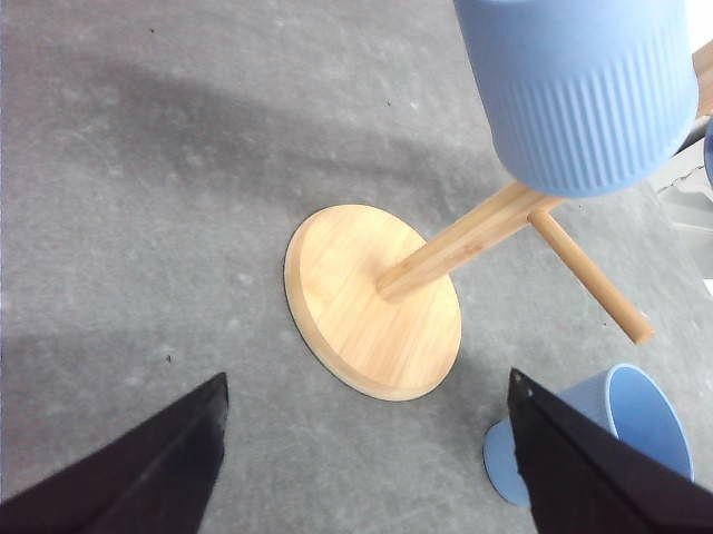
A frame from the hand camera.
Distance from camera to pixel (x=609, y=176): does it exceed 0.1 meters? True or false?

true

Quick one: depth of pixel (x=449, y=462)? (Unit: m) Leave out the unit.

0.347

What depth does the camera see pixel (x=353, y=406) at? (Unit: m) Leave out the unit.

0.322

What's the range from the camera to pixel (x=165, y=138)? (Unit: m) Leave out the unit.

0.333

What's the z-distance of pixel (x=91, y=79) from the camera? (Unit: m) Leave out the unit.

0.322

